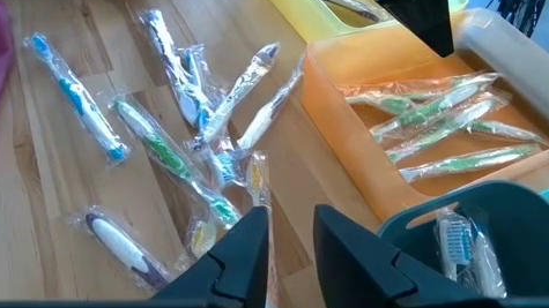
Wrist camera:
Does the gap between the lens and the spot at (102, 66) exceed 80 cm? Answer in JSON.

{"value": false}

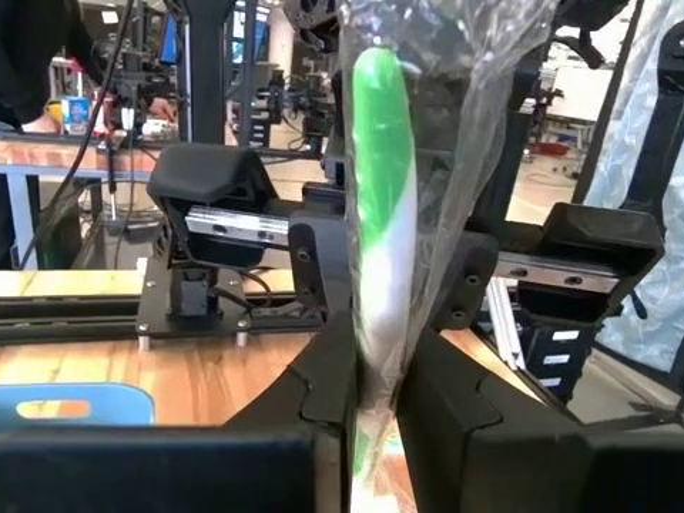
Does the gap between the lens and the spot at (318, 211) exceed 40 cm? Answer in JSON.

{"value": false}

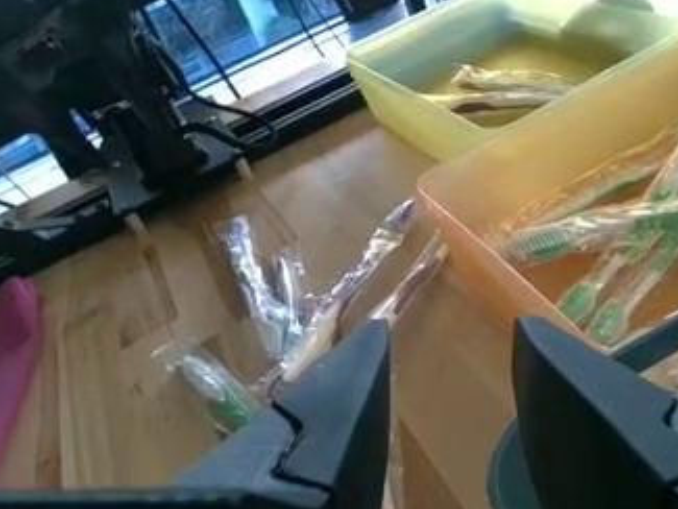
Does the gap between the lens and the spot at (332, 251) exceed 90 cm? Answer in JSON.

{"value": false}

